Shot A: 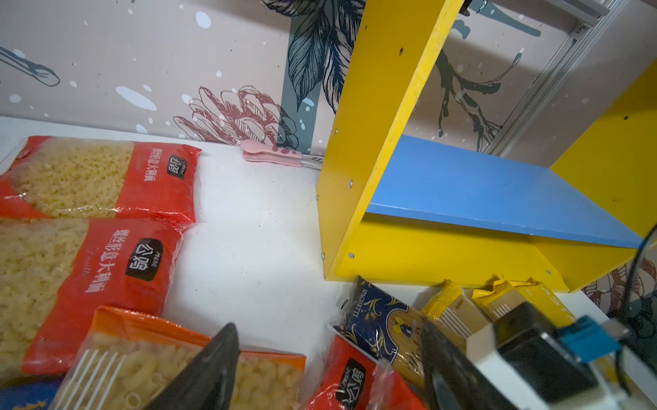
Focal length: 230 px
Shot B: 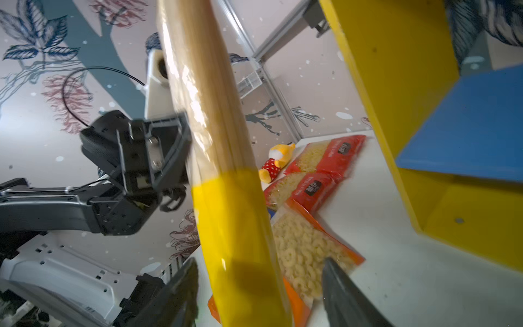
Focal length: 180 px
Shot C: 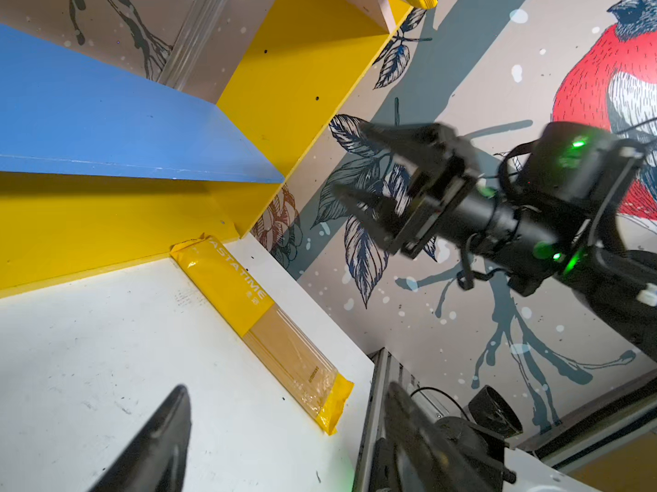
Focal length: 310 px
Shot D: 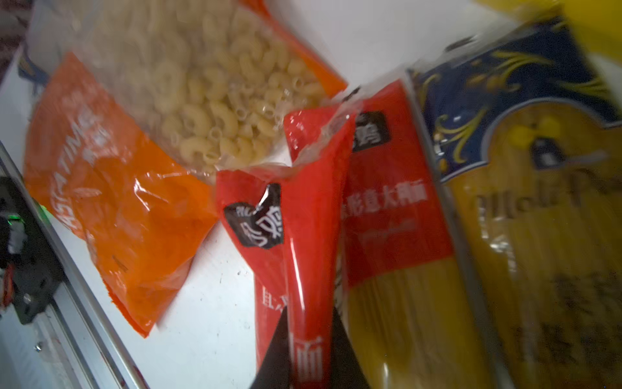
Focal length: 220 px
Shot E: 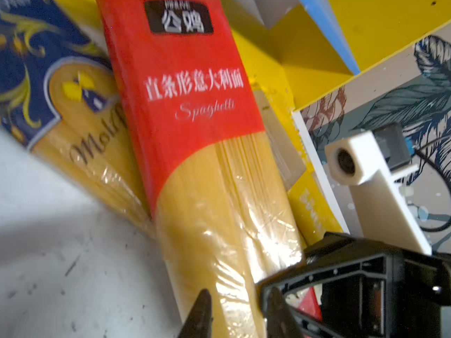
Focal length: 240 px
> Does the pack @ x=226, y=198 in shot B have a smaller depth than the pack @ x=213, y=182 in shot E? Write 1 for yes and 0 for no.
1
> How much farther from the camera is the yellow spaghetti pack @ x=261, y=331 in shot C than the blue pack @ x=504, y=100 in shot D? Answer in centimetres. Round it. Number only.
31
